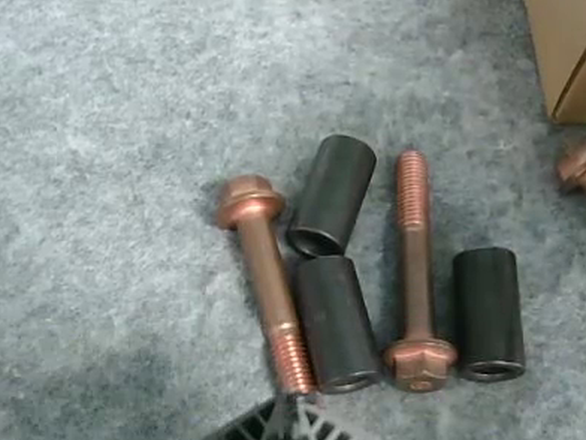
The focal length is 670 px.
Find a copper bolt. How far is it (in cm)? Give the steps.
Pixel: (250, 202)
Opposite edges: (244, 175), (278, 377)
Size in the image = √((278 - 244)² + (377 - 175)²) = 205 px
Physical size ≈ 5.8 cm
Depth = focal length · physical size / size in the image = 670 · 5.8 / 205 = 19.0 cm
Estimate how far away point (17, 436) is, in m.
0.174
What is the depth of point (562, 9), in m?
0.203
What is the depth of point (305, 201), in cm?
18.9
